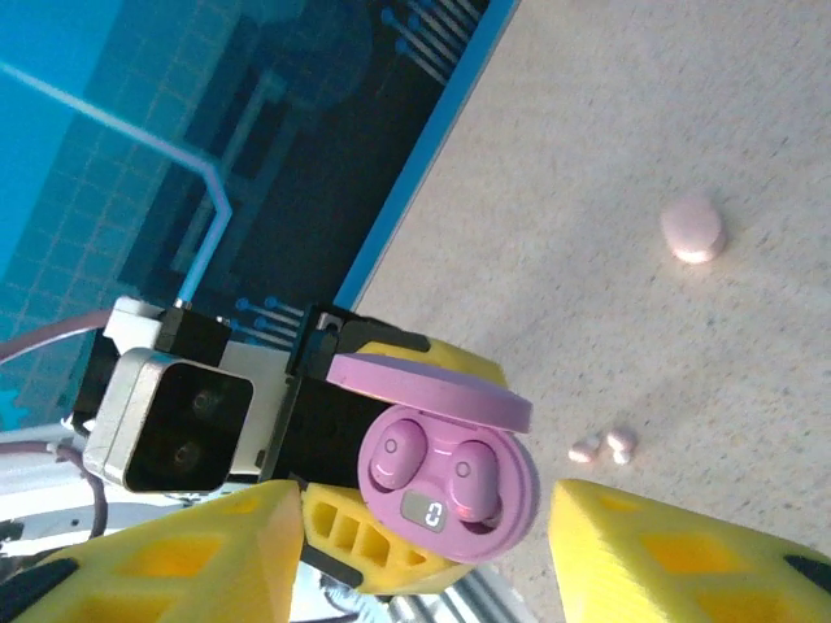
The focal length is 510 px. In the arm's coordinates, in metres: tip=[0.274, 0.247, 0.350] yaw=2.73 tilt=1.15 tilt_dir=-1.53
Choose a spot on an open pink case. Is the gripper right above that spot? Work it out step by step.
Open pink case: at (448, 492)
Going straight down, the gripper lands at: (817, 563)
Offset right in the picture ≈ -0.031 m
Offset up in the picture ≈ 0.011 m
Picture right, in the arm's axes = (cos(yaw), sin(yaw)) = (cos(2.73), sin(2.73)) = (-0.916, 0.400)
Picture up, in the arm's axes = (-sin(yaw), cos(yaw)) = (-0.400, -0.916)
Move = offset right × picture right + offset up × picture up = -0.031 × (-0.916, 0.400) + 0.011 × (-0.400, -0.916) = (0.024, -0.022) m
Target = tip + move = (0.274, 0.247) + (0.024, -0.022) = (0.298, 0.225) m
Distance to move = √(0.024² + (-0.022)²) = 0.033 m
Lined up (within 0.02 m)? 0.033 ≥ 0.02, so no
